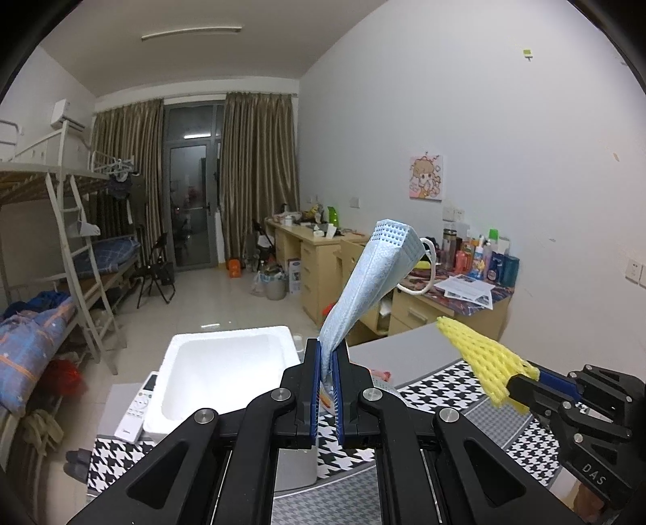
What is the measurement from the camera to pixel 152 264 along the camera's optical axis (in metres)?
2.383

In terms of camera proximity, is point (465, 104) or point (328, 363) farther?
point (465, 104)

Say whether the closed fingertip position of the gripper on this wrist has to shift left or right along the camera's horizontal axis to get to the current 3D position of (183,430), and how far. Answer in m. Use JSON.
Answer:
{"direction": "left", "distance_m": 0.043}

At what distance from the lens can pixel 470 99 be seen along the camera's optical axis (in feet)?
3.183

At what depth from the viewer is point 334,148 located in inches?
98.71

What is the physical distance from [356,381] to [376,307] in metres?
1.144

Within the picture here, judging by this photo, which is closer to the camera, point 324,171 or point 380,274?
point 380,274

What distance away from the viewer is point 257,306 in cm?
245.0

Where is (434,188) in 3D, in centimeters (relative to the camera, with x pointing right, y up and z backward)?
(70.3, 59.5, -140.7)

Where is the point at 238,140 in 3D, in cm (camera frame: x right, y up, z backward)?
(-126.6, 206.0, -306.1)

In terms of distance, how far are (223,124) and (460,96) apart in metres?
3.192

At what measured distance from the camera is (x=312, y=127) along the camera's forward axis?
2.913 m

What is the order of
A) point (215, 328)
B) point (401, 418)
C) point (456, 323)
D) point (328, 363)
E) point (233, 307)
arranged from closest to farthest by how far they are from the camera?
point (401, 418) → point (328, 363) → point (456, 323) → point (215, 328) → point (233, 307)

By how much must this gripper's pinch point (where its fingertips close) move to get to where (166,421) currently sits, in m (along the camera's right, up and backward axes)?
(-0.148, -0.097, -0.039)

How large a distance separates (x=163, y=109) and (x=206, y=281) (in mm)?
2727

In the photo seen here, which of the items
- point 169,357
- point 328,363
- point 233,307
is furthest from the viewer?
point 233,307

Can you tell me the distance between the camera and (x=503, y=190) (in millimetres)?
976

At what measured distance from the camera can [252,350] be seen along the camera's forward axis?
33.5 cm

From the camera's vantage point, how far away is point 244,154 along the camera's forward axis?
3.177 meters

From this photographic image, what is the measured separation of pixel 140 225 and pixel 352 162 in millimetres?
2857

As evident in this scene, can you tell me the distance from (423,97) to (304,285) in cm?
185.1

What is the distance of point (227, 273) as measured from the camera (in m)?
3.384

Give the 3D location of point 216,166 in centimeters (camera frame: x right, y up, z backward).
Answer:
(-163.6, 172.4, -320.3)

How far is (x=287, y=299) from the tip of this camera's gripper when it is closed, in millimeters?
2528

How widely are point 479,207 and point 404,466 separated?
144.8cm

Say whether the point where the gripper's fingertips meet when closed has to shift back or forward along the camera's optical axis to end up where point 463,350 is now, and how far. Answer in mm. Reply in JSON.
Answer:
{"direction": "forward", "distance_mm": 37}

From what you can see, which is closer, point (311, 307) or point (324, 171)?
point (311, 307)
